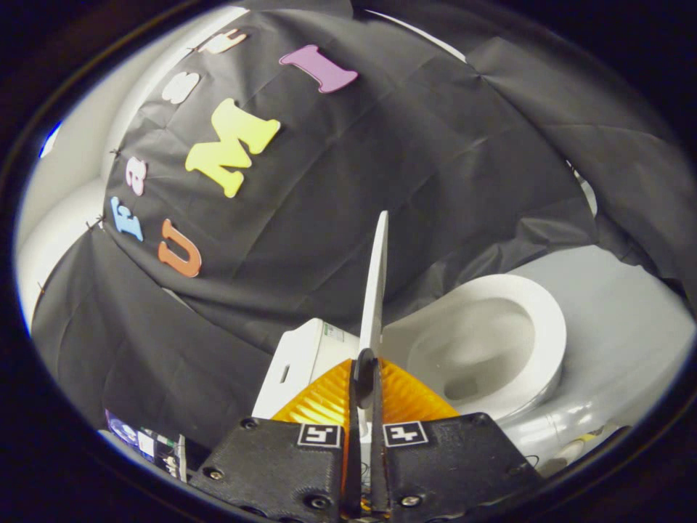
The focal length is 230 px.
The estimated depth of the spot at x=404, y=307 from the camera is 120.2 cm.
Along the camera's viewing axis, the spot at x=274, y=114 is 67.7 cm out.
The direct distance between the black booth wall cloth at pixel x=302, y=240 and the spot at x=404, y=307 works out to 66.1 cm.
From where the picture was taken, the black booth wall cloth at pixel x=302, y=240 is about 102.5 cm away.
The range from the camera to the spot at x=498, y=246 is 93.7 cm.
